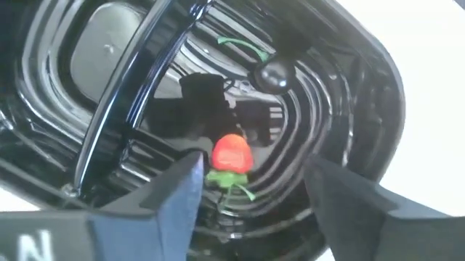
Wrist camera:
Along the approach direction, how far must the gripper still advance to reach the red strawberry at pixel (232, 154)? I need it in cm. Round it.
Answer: About 4 cm.
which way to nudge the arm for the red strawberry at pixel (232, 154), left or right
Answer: Left!
